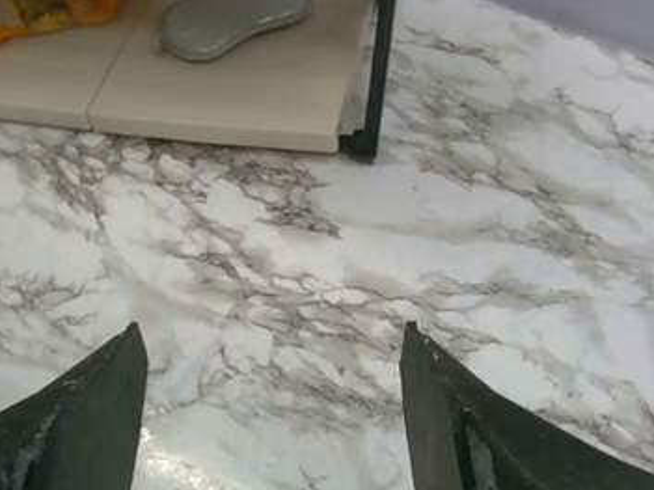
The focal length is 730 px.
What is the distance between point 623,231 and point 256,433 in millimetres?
338

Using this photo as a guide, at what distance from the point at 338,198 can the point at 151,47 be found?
9.59 inches

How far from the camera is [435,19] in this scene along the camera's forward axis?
754 millimetres

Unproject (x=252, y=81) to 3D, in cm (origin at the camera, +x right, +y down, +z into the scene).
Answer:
(-6.9, -15.0, 66.9)

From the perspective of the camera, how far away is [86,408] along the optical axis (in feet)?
0.353

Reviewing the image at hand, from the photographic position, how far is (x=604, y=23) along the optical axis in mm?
726

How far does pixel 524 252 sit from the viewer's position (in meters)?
0.598

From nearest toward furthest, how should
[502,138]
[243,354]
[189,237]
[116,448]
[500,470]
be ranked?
[500,470] → [116,448] → [243,354] → [189,237] → [502,138]

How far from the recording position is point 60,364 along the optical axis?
553 millimetres

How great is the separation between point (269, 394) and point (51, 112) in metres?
0.339

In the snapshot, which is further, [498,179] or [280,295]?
[498,179]

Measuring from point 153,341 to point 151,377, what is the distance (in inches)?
1.17

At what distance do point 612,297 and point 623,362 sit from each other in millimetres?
55

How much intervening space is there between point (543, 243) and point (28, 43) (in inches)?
20.51

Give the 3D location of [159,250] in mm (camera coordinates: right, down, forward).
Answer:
(-140, 5, 608)

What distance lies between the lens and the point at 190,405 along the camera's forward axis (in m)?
0.533

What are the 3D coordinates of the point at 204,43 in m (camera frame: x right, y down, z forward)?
(-0.116, -0.189, 0.685)

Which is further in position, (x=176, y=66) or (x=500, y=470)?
(x=176, y=66)

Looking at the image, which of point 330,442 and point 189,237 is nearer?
point 330,442

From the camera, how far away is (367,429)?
0.520m

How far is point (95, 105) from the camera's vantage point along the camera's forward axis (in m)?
0.663

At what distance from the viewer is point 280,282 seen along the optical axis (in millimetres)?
588

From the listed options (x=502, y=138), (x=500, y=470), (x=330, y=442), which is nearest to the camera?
(x=500, y=470)
